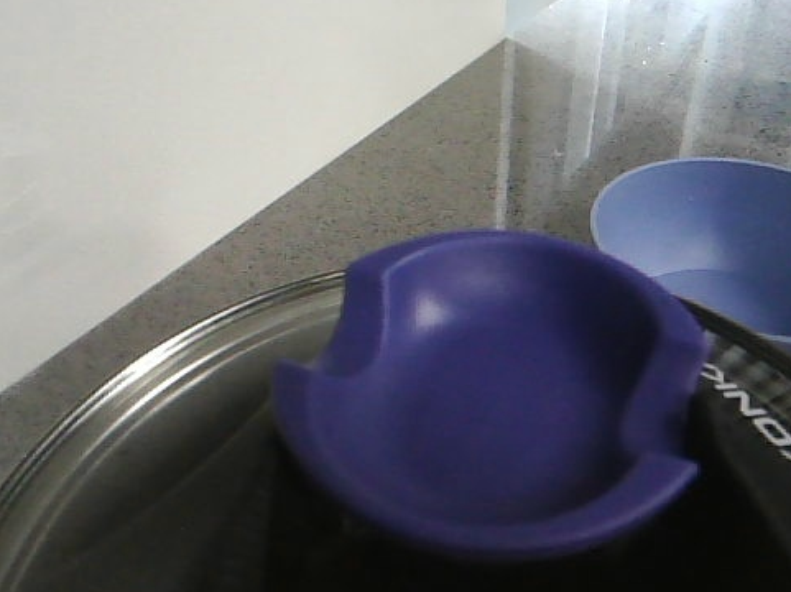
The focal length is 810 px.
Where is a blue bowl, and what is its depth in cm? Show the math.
Position in the image: (490, 405)
Edge pixels: (276, 377), (684, 411)
Size in the image = sqrt((684 - 276)^2 + (411 - 377)^2) = 409 px
Real size ≈ 5.3 cm
Depth = focal length * real size / size in the image = 810 * 5.3 / 409 = 10.5 cm
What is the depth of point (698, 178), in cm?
42.5
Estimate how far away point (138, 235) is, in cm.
40.0
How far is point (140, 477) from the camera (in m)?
0.078
